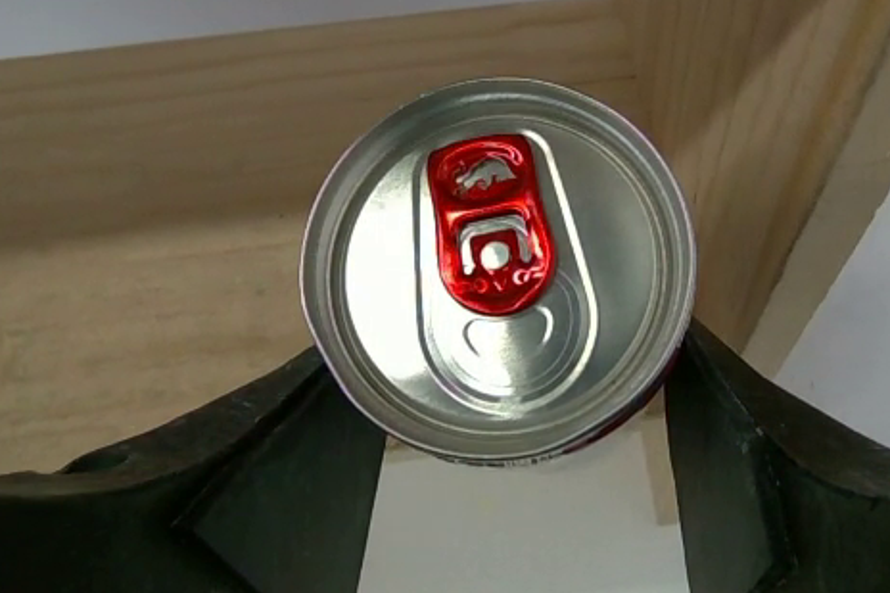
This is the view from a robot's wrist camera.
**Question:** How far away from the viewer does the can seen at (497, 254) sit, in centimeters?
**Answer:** 9.6 centimeters.

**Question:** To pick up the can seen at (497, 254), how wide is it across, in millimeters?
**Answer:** It measures about 55 millimeters.

